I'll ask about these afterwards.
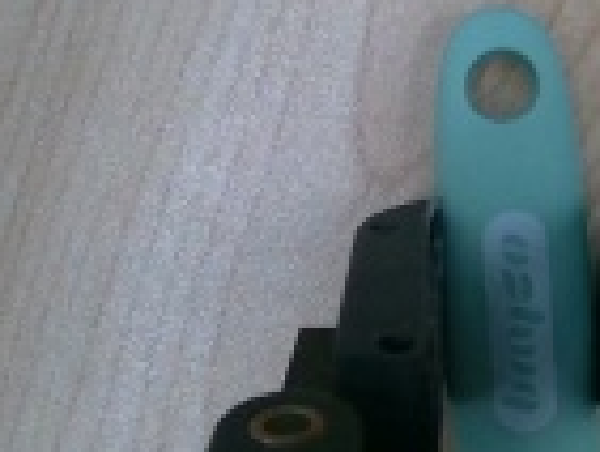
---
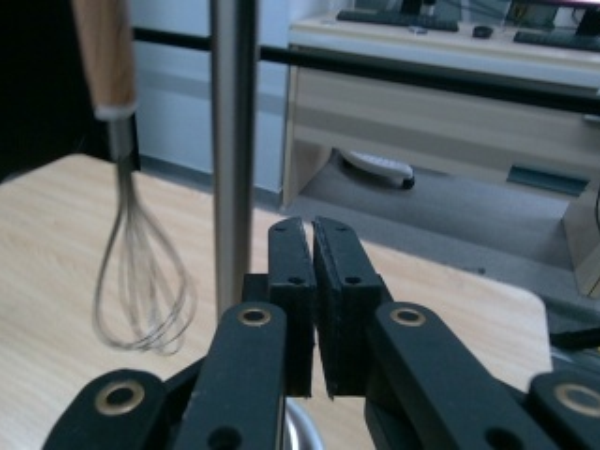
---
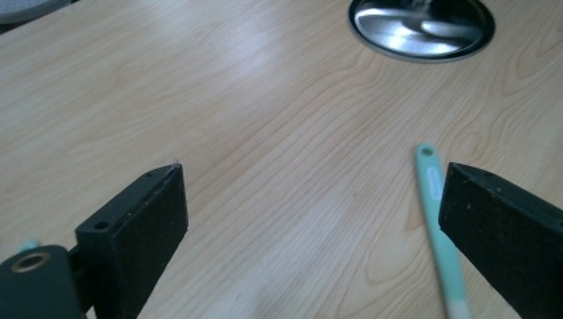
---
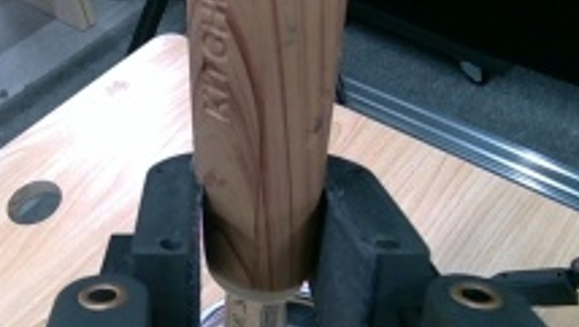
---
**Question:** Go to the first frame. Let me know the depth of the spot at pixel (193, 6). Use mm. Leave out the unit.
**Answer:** 111

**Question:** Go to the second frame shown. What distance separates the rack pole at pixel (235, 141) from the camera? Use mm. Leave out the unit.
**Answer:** 165

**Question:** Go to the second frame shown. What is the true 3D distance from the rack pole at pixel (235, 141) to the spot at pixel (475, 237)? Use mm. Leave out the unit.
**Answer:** 1674

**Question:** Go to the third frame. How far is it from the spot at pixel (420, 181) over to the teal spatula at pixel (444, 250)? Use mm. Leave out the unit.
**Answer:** 47

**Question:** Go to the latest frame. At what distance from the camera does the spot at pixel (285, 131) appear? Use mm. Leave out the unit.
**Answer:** 85

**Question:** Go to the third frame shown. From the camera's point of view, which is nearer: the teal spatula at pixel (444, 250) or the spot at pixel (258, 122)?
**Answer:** teal spatula at pixel (444, 250)

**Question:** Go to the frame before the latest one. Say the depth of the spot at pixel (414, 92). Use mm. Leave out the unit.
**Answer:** 247

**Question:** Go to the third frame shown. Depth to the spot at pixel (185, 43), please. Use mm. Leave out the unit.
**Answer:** 307

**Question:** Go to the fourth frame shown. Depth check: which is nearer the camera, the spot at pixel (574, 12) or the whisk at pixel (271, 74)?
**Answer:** whisk at pixel (271, 74)

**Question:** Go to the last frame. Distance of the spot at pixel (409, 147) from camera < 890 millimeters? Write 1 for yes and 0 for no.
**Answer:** 1

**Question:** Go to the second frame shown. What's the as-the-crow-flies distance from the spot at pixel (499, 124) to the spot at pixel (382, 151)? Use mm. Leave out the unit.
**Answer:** 378

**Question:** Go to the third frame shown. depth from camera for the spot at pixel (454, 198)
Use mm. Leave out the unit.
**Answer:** 87

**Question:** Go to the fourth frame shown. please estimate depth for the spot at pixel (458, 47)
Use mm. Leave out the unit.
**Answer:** 1362

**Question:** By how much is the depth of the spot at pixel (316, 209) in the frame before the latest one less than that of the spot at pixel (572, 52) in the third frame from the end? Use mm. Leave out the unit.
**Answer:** 1039

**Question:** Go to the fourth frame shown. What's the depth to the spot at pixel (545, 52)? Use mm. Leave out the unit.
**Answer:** 1249

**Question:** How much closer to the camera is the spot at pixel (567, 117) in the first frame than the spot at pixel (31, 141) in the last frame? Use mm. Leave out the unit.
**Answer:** 437

